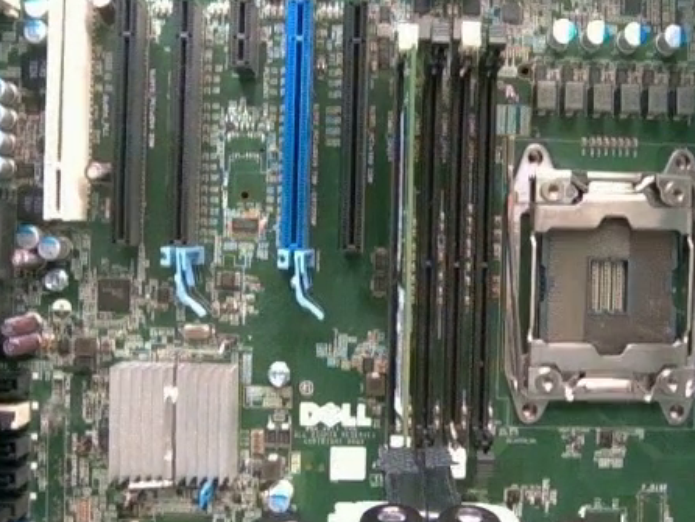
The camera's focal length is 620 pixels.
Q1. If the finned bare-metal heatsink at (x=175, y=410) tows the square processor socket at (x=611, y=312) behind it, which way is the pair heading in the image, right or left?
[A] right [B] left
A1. [B]

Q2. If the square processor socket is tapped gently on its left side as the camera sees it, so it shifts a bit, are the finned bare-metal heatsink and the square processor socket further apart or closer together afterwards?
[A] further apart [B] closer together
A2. [A]

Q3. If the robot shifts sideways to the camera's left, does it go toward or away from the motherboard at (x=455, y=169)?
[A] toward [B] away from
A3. [B]

